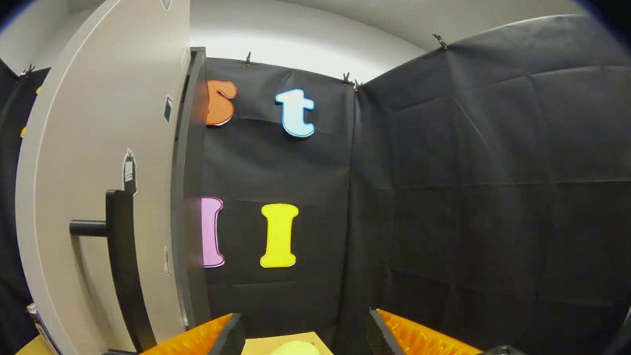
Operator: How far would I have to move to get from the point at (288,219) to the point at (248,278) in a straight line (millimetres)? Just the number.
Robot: 304
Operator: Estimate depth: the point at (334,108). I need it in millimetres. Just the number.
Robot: 1070
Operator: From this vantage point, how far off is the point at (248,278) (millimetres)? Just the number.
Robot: 847
